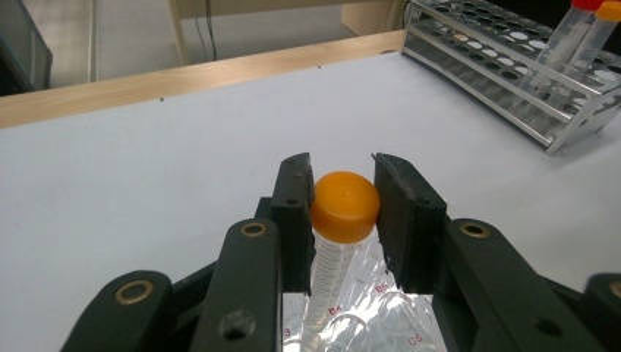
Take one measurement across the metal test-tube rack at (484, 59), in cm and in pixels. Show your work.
Actual size ≈ 25.4 cm
Edges: (405, 30), (612, 117)
Size in pixels = sqrt((612 - 405)^2 + (117 - 30)^2) = 225 px
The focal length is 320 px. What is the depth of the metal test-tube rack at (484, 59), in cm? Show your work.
Depth = focal length * actual size / size in pixels = 320 * 25.4 / 225 = 36.1 cm
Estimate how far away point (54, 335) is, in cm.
18.5
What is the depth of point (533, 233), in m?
0.26
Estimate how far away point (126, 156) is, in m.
0.29
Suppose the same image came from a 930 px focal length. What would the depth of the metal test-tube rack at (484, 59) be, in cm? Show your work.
Depth = focal length * actual size / size in pixels = 930 * 25.4 / 225 = 105.0 cm
